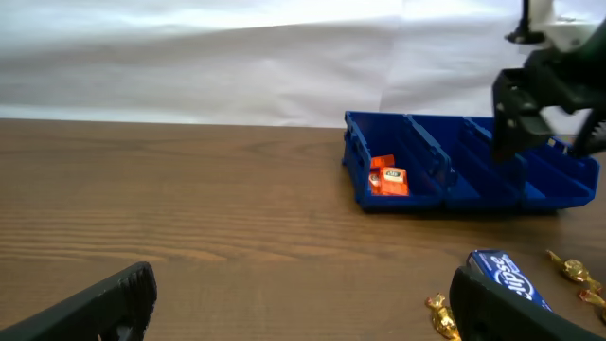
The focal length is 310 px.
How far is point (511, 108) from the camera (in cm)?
28.2
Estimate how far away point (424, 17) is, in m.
0.522
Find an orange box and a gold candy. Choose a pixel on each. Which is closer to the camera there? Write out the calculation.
Orange box: at (394, 179), depth ≈ 40.9 cm
Gold candy: at (442, 320), depth ≈ 26.9 cm
Depths: 26.9 < 40.9
Closer: gold candy
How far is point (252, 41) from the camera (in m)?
0.534
